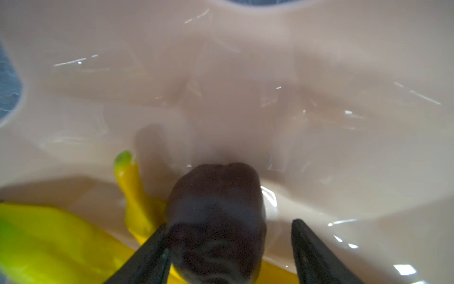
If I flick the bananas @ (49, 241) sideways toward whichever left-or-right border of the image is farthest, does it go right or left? right
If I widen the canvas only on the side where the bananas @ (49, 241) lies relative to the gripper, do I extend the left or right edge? left
